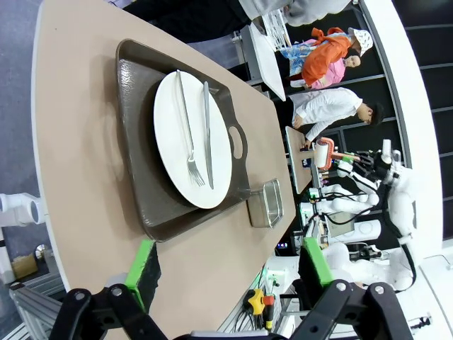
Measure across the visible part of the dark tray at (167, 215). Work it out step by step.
Real span ≈ 28.6 cm
Edge pixels: (171, 57), (198, 224)
Apparent span = √((198 - 171)² + (224 - 57)²) = 169 px
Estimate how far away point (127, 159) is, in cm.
30.7
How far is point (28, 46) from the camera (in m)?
0.944
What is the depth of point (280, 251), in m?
2.899
